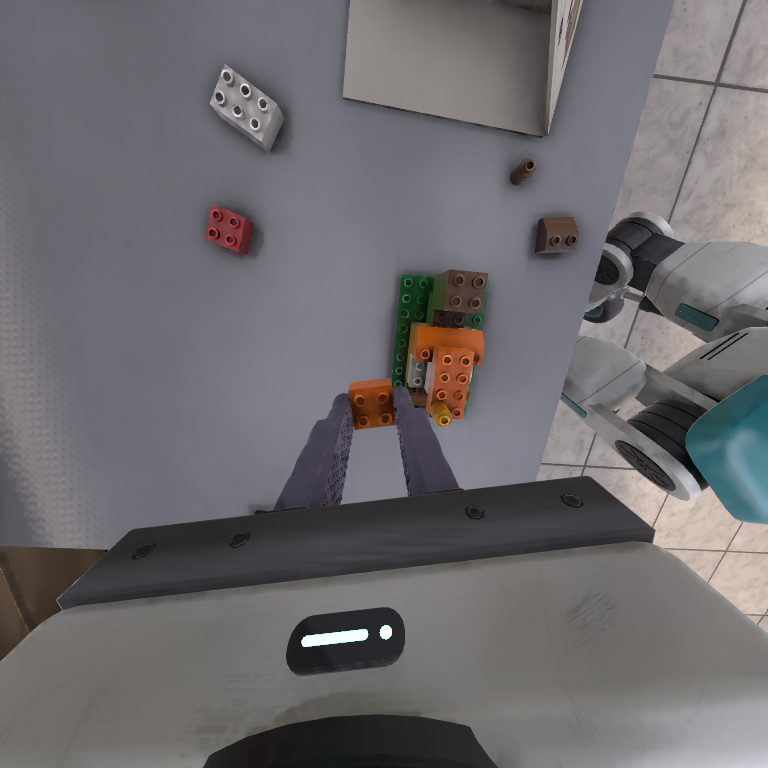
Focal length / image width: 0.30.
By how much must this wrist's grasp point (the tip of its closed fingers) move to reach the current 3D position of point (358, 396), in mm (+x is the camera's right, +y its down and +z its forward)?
(-10, -7, -17)

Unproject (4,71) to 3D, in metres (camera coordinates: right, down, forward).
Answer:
(-0.328, -0.270, 0.236)

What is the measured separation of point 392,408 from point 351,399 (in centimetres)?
3.0

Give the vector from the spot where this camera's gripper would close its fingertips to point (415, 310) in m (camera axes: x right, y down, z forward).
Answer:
(0.043, -0.096, 0.091)

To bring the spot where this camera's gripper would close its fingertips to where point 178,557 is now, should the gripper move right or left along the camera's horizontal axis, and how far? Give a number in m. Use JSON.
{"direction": "left", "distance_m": 0.041}

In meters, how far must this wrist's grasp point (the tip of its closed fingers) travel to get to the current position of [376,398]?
0.017

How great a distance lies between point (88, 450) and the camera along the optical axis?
34.5 cm

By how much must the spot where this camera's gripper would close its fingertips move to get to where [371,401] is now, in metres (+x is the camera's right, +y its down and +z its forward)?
(-0.001, -0.003, -0.011)

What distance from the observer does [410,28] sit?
0.763 ft

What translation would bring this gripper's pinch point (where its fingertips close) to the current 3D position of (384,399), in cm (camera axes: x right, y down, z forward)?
(0.9, -0.5, -1.1)

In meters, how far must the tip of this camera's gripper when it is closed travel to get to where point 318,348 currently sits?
0.138

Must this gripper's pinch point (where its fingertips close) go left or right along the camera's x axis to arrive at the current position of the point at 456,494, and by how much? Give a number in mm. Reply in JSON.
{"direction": "right", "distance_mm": 28}

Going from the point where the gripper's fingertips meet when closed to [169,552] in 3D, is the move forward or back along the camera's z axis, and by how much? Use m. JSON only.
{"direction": "back", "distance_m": 0.141}

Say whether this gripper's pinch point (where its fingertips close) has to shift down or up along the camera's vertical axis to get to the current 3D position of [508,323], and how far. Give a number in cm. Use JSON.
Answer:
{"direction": "up", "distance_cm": 8.5}

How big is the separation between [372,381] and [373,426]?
1.33 inches

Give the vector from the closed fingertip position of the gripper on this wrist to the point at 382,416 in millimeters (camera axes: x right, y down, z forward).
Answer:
(7, 8, -8)

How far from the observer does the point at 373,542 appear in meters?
0.062

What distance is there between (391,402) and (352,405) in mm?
28

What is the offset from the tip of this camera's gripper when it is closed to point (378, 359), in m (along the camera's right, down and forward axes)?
(0.002, -0.045, 0.113)

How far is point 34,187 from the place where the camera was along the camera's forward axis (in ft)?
0.857
